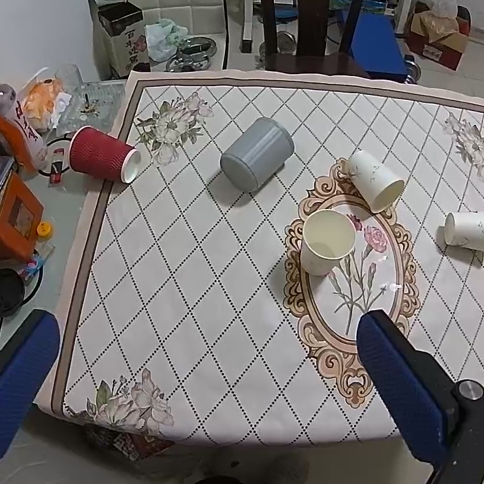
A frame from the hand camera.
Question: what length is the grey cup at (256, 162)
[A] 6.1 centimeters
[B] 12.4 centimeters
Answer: [B] 12.4 centimeters

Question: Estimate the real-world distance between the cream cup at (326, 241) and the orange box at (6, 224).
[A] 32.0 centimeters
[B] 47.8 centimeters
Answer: [B] 47.8 centimeters

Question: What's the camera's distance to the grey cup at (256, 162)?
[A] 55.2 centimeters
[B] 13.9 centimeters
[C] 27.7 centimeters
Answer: [A] 55.2 centimeters

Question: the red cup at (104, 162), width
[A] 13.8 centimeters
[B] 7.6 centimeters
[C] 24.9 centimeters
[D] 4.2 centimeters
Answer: [B] 7.6 centimeters

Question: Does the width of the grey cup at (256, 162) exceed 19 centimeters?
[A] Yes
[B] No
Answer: [B] No

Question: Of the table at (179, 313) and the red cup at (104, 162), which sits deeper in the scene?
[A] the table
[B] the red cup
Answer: [B] the red cup

